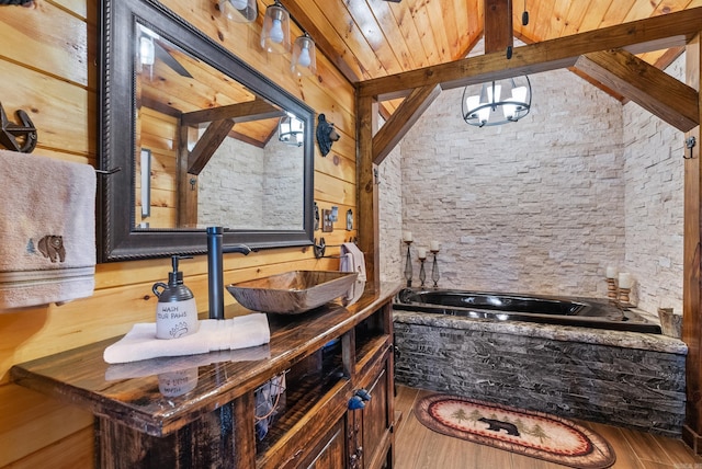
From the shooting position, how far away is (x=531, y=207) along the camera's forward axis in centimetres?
375

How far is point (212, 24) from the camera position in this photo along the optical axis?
1239 millimetres

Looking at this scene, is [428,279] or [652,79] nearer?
[652,79]

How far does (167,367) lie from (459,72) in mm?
2391

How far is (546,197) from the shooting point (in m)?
3.70

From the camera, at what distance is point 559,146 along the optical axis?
12.0 feet

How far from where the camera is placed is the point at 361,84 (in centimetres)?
251

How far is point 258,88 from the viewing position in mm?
1453

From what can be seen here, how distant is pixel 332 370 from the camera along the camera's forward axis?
1237 mm

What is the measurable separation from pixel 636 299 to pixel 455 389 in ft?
6.93

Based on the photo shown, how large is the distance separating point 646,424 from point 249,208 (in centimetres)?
275

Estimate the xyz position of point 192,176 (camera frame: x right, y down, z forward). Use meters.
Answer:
(-0.57, -0.21, 1.15)

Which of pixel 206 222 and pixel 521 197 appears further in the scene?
pixel 521 197

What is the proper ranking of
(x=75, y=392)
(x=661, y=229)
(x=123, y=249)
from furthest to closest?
(x=661, y=229), (x=123, y=249), (x=75, y=392)

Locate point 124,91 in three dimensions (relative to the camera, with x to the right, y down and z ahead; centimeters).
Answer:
(-63, -40, 88)

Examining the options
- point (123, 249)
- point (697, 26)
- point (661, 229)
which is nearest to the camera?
point (123, 249)

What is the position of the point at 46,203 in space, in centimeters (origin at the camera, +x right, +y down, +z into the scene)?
(-61, -6, 64)

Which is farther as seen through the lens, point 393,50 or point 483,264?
point 483,264

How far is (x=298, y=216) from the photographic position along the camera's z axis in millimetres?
1753

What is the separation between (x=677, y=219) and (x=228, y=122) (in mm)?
3214

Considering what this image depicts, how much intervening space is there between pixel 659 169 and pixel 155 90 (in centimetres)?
370

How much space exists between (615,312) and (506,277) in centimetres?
125

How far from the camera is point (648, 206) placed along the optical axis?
9.59 ft
